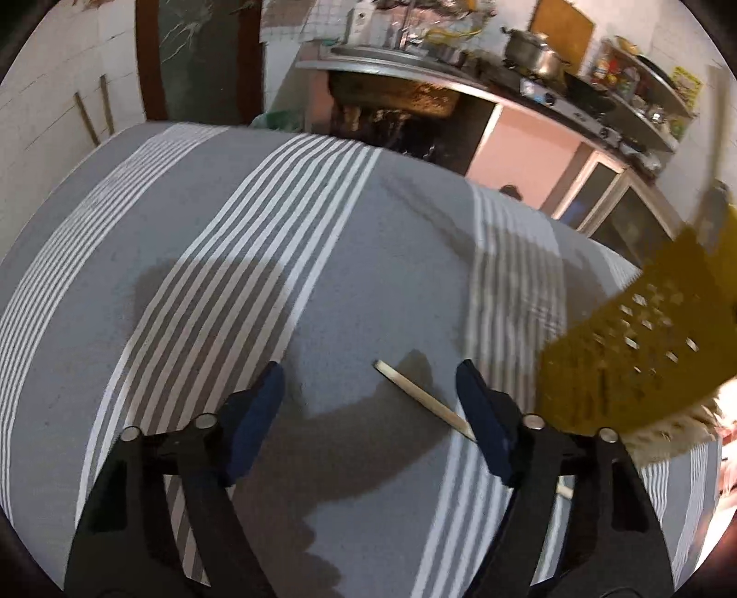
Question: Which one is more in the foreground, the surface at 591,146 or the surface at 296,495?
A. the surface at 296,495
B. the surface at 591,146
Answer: A.

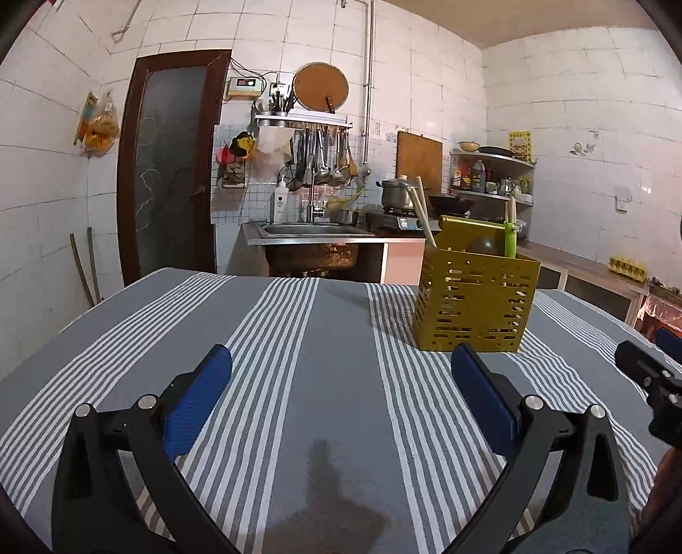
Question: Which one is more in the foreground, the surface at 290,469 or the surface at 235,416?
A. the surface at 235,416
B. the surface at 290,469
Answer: B.

